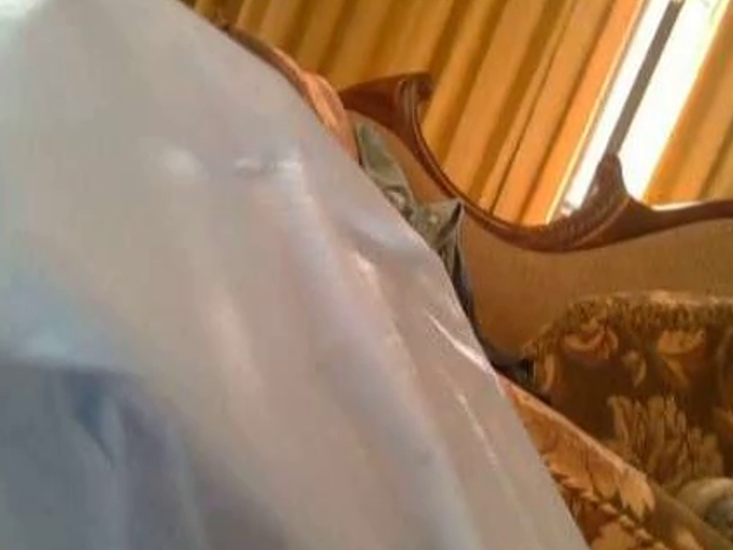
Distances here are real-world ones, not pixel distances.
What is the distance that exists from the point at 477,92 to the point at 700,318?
3.864ft

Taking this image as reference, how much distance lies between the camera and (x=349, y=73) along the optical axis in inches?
93.84

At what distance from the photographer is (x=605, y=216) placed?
64.30 inches

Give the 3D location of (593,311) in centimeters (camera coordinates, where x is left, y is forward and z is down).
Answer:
(-52.4, 131.9, 6.5)

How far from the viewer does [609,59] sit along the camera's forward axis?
6.921 feet

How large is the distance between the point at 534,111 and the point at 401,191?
856mm

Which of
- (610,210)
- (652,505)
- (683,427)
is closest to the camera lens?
(652,505)

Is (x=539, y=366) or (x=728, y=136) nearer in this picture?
(x=539, y=366)

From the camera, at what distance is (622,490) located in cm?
70.8

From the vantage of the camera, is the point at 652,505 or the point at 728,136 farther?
the point at 728,136

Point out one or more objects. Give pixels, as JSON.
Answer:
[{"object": "garbage bag", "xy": [101, 365]}]

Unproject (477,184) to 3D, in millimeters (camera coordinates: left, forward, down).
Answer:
(-436, 2278, -262)

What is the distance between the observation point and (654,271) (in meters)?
1.554

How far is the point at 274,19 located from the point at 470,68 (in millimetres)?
827

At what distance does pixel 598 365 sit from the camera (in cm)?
126.5

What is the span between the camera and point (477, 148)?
2.282 m

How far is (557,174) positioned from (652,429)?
1.068 metres

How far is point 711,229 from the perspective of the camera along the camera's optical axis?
157.9 cm
